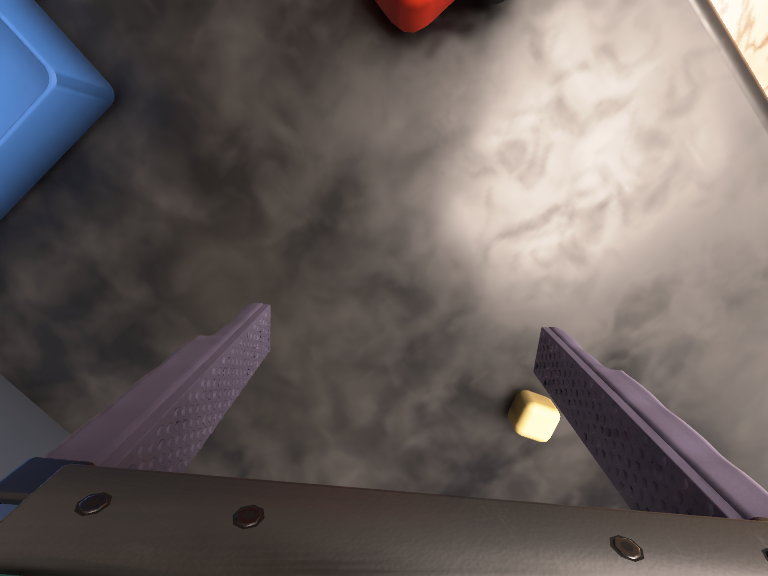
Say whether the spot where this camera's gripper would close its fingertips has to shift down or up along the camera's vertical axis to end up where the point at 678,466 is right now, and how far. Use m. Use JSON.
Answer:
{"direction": "down", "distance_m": 0.020}

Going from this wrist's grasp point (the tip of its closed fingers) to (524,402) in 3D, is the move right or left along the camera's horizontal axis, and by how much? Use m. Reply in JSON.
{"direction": "right", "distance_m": 0.084}

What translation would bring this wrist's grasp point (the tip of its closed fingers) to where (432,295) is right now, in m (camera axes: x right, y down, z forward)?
(0.023, -0.019, 0.079)

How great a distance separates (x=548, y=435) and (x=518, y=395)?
0.031 metres

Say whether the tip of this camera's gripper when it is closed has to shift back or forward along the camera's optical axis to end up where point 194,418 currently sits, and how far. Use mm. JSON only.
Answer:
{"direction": "back", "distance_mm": 81}

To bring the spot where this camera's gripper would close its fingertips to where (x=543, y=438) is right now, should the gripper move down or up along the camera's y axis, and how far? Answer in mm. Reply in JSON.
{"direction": "down", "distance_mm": 75}

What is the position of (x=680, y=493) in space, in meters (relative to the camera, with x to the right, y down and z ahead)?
(0.072, 0.050, 0.104)

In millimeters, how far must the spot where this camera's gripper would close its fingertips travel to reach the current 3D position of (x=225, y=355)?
87

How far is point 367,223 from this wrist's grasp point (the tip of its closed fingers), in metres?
0.096

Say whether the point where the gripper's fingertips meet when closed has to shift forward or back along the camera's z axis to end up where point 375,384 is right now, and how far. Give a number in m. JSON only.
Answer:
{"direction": "forward", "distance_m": 0.097}

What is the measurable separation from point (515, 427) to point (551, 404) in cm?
2.9

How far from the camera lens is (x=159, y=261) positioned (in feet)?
0.929

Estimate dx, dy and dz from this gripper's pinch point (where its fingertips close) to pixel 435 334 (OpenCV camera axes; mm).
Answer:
(26, 7, 86)

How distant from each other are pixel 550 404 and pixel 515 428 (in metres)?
0.029

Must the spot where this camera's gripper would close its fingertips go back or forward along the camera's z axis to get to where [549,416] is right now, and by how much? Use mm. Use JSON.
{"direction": "forward", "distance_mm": 72}

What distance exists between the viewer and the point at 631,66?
248mm

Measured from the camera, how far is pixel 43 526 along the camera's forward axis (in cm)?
6.1

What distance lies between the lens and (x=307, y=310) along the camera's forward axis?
0.952 feet

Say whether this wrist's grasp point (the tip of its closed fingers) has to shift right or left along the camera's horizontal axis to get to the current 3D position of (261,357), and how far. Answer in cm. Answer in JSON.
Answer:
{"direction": "left", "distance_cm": 6.5}

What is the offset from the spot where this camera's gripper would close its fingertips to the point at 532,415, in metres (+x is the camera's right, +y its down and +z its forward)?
(0.087, 0.059, 0.072)
